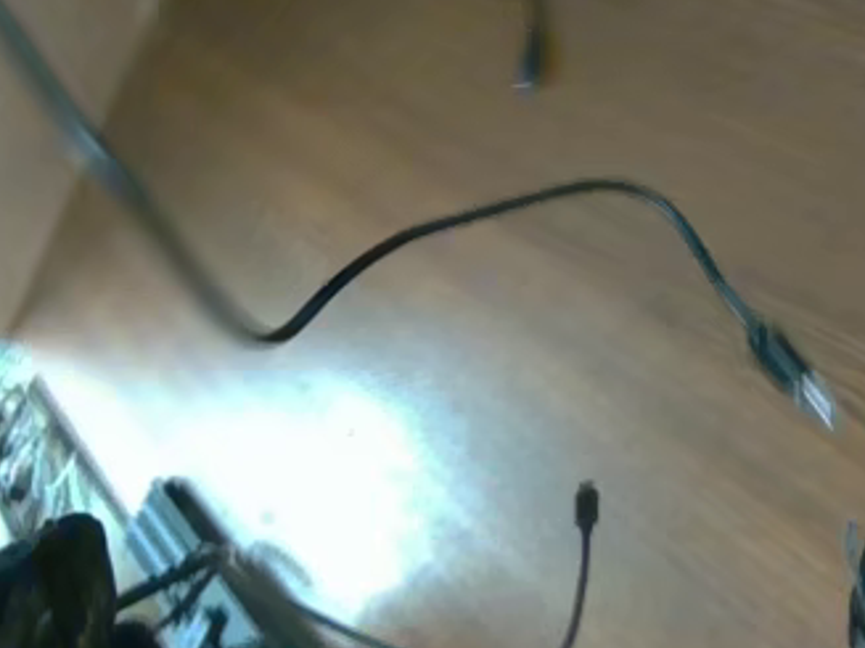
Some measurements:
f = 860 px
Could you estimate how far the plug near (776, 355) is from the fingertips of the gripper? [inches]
14.8 inches, roughly.

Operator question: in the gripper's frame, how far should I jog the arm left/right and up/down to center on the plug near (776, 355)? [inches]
Move the gripper 5.7 inches to the right and 6.3 inches down.

